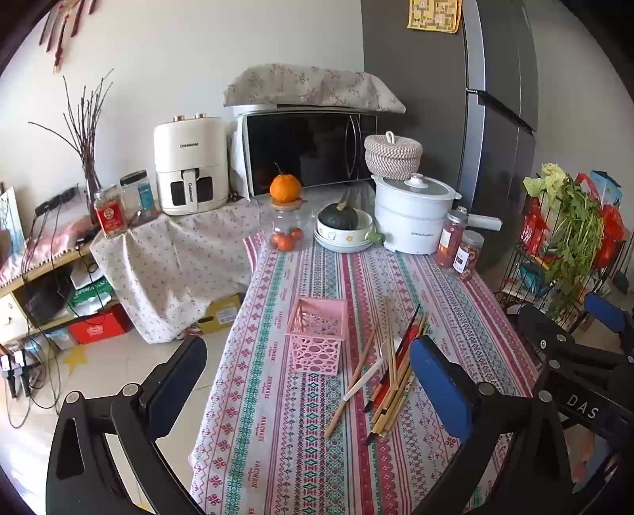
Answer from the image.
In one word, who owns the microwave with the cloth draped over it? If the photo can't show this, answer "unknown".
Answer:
Unknown
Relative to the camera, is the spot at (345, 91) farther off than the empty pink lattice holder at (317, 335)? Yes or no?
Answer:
Yes.
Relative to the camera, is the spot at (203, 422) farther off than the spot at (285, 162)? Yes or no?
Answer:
No.
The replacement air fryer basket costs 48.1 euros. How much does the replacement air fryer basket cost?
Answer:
The replacement air fryer basket costs 48.1 euros.
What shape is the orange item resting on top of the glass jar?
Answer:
It is round.
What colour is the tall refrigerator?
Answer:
Dark grey
